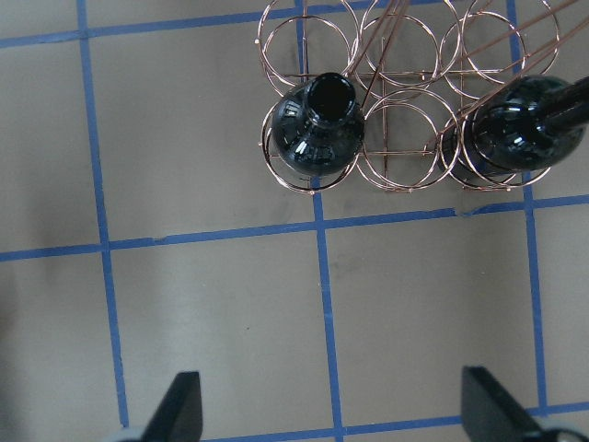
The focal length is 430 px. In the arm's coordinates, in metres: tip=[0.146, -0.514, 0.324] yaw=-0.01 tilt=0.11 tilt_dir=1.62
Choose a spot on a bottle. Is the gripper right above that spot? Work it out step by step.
Bottle: pixel (528, 128)
Going straight down, the gripper lands at: (310, 278)
Gap right in the image ≈ 0.154 m
Gap up in the image ≈ 0.126 m
Image right, in the arm's axes = (cos(yaw), sin(yaw)) = (cos(-0.01), sin(-0.01)) = (1.000, -0.010)
Image up, in the arm's axes = (-sin(yaw), cos(yaw)) = (0.010, 1.000)
Move = gap right * image right + gap up * image up = 0.154 * (1.000, -0.010) + 0.126 * (0.010, 1.000) = (0.155, 0.124) m
New position = tip + move = (0.146, -0.514) + (0.155, 0.124) = (0.301, -0.390) m
Length of the move = sqrt(0.155^2 + 0.124^2) = 0.198 m
Lined up (within 0.02 m)? 0.198 >= 0.02, so no
